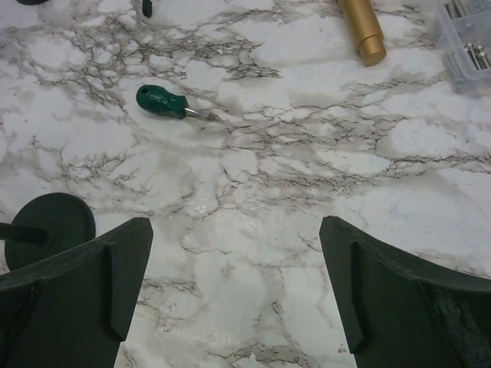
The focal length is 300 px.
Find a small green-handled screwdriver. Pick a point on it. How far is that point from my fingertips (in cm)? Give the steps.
Where the fingertips would meet: at (235, 225), depth ≈ 14.9 cm
Small green-handled screwdriver: at (156, 100), depth ≈ 35.3 cm
Ahead = object depth - fingertip depth = 35.3 - 14.9 = 20.4 cm
Right of the fingertips ≈ -10.1 cm
Down from the fingertips ≈ -12.0 cm
Distance = sqrt(ahead^2 + right^2 + down^2) = sqrt(20.4^2 + (-10.1)^2 + (-12.0)^2) = 25.7 cm
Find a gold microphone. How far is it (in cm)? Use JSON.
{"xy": [367, 34], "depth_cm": 33.1}
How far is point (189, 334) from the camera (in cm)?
30.1
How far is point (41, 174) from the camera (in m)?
0.387
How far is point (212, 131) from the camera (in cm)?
36.1
